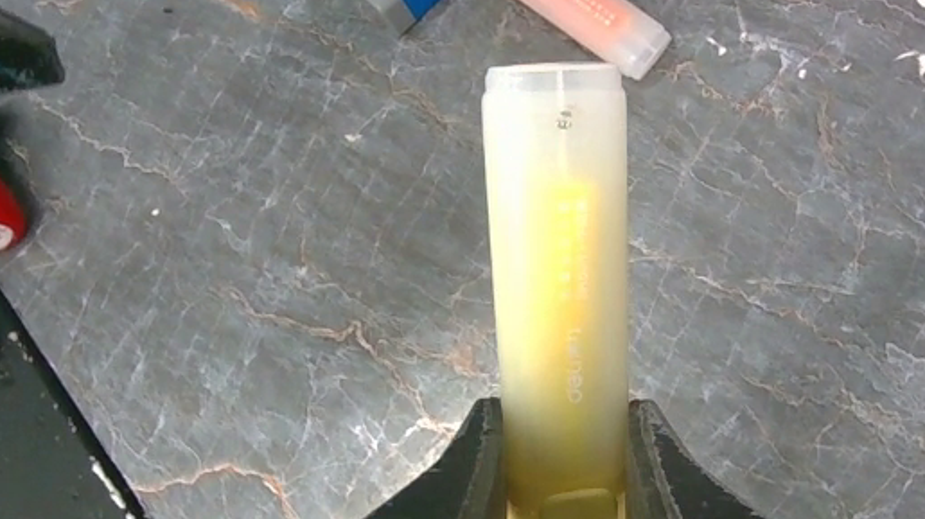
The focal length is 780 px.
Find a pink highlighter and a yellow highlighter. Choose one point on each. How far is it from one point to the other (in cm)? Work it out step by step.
Pink highlighter: pixel (586, 6), depth ≈ 28.7 cm
Yellow highlighter: pixel (554, 105), depth ≈ 11.8 cm
Offset in the image plane ≈ 8.6 cm
Depth offset = 28.7 - 11.8 = 16.9 cm
Distance = √(offset in the image plane² + depth offset²) = √(8.6² + 16.9²) = 19.0 cm
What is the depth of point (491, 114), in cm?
12.2
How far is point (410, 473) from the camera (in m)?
0.286
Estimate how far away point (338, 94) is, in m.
0.325
